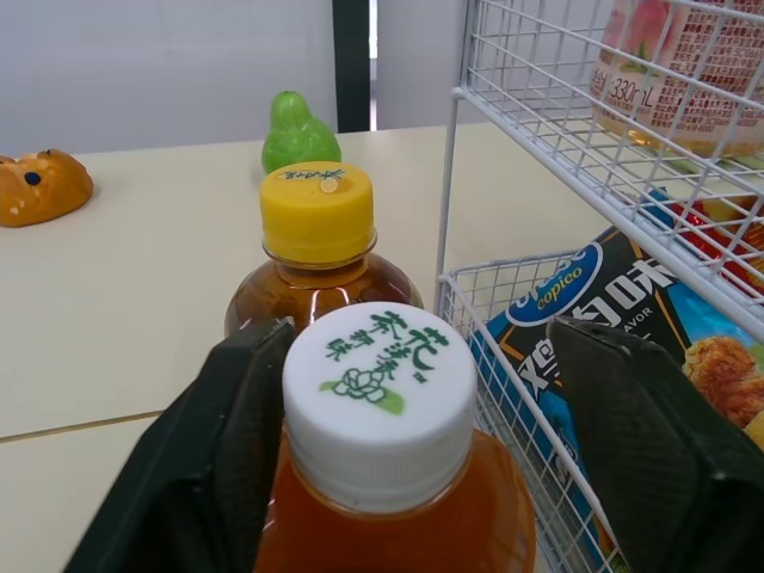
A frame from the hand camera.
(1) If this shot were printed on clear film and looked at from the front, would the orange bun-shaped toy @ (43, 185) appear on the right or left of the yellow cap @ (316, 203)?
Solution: left
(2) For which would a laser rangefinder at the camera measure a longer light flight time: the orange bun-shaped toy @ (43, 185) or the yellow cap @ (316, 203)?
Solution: the orange bun-shaped toy
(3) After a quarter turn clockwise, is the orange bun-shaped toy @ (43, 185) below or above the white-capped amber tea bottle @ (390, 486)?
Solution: above
